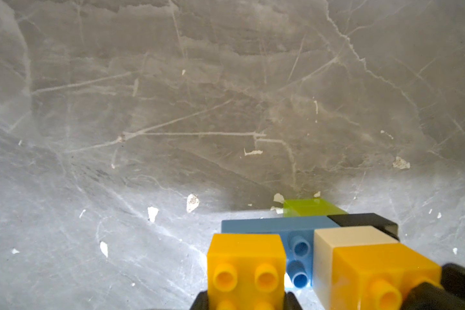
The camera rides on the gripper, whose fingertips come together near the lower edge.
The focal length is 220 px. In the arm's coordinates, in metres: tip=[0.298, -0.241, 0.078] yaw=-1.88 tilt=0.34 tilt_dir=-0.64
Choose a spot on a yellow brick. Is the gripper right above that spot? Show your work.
Yellow brick: at (245, 256)
Going straight down, the gripper lands at: (242, 304)
Error right in the picture ≈ 0.001 m
Error up in the picture ≈ 0.024 m
Picture right, in the arm's axes = (cos(yaw), sin(yaw)) = (cos(-1.88), sin(-1.88)) = (-0.304, -0.953)
Picture up, in the arm's axes = (-sin(yaw), cos(yaw)) = (0.953, -0.304)
Move = error right * picture right + error up * picture up = 0.001 * (-0.304, -0.953) + 0.024 * (0.953, -0.304) = (0.023, -0.008) m
New position = tip + move = (0.298, -0.241) + (0.023, -0.008) = (0.321, -0.249) m
Distance to move = sqrt(0.023^2 + (-0.008)^2) = 0.024 m
Lined up (within 0.02 m)? 0.024 >= 0.02, so no
